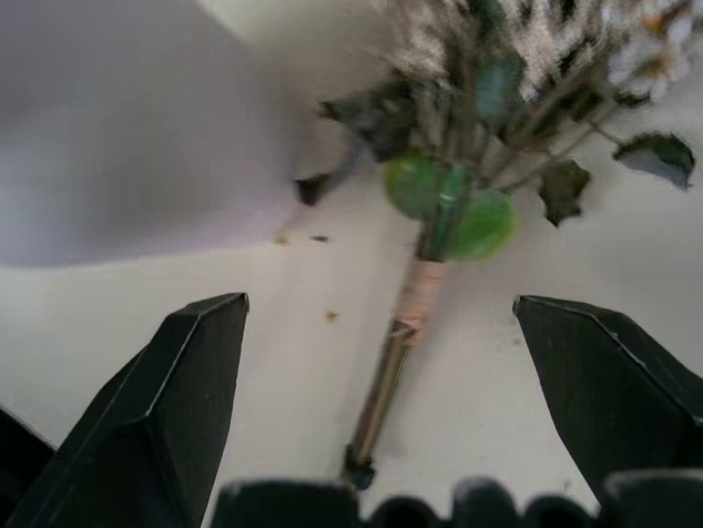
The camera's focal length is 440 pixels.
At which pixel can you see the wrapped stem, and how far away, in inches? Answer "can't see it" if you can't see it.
(413,297), 6 inches
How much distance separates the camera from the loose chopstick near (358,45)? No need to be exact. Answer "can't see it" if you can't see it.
can't see it
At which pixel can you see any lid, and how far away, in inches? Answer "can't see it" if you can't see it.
can't see it
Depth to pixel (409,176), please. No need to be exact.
6 inches
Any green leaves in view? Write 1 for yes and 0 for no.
1
